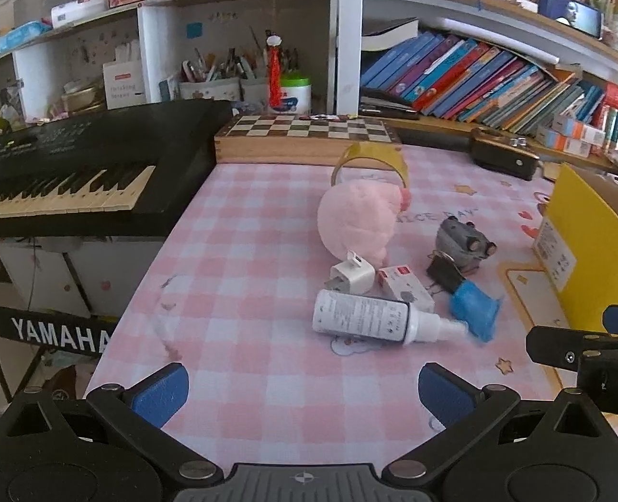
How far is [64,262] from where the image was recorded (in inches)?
36.84

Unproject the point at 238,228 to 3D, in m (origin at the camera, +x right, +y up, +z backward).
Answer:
(-0.079, 0.026, -0.398)

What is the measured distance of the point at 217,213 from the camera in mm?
426

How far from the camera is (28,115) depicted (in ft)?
2.241

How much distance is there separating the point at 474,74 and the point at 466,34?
92 mm

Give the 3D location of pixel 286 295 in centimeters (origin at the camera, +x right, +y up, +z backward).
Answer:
(-2.0, -3.8, -31.3)

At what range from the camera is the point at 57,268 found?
947mm

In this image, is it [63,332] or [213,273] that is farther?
[63,332]

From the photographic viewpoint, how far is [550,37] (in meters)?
0.570

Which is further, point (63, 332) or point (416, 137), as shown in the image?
point (63, 332)

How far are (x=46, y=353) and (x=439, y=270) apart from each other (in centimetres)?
139.6

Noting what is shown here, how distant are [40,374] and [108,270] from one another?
55.7 cm

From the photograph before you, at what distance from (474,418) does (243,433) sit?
6.84 inches

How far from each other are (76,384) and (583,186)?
3.912 ft

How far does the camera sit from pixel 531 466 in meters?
0.050

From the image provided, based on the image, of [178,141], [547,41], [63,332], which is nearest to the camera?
[178,141]

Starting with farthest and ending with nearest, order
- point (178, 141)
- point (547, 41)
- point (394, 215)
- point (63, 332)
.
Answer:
point (63, 332) → point (547, 41) → point (178, 141) → point (394, 215)

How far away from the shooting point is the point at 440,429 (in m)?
0.208

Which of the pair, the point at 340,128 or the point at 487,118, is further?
the point at 487,118

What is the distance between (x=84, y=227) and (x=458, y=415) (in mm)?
502

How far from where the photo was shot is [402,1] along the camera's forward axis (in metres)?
0.670

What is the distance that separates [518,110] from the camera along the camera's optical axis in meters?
0.671

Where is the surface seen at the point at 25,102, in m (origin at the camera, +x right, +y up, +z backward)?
(-0.735, 0.412, -0.659)
